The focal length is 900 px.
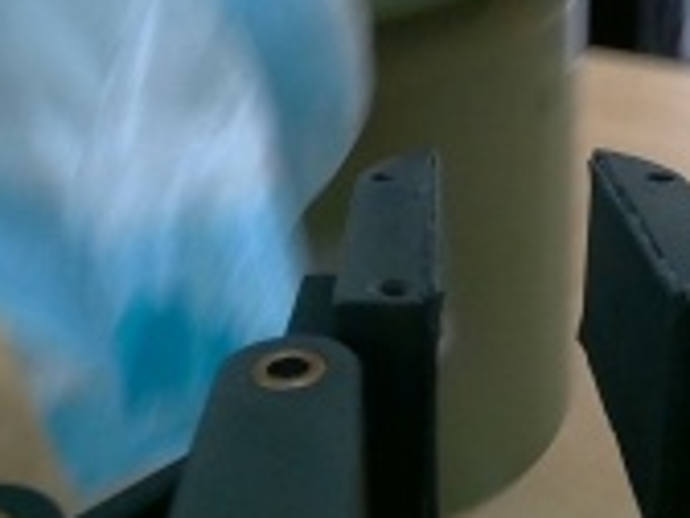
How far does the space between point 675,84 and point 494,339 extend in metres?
0.40

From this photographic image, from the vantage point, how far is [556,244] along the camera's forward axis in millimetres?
288

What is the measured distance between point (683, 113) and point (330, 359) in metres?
0.55

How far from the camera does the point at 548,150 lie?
266 millimetres

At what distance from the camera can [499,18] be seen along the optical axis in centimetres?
22.6

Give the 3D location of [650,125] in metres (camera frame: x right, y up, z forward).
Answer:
(0.198, 0.086, 0.555)

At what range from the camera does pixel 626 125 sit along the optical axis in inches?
22.11

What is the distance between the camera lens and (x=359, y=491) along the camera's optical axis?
0.191ft

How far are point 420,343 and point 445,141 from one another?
16.8 centimetres

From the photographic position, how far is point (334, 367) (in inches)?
2.75

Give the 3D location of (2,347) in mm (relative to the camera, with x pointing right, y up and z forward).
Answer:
(-170, -43, 474)

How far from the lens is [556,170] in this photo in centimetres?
27.4

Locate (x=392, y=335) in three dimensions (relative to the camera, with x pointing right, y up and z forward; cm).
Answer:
(0.4, -0.6, 7.5)

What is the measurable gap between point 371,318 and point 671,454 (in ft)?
0.09

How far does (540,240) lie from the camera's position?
10.94 inches

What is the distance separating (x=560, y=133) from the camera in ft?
0.89

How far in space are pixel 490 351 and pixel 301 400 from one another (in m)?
0.23
